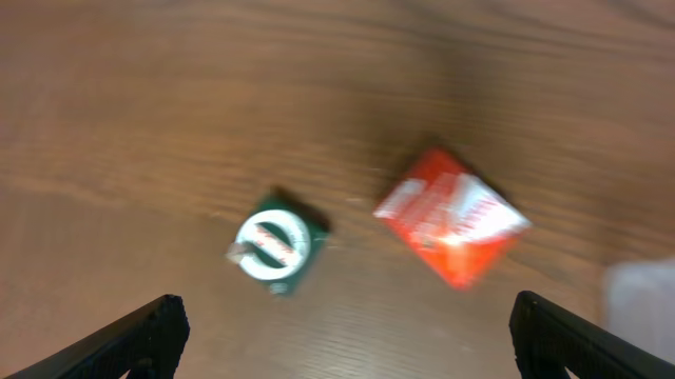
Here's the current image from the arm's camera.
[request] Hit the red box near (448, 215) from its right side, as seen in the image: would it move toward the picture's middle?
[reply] yes
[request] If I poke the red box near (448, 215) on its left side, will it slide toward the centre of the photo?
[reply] no
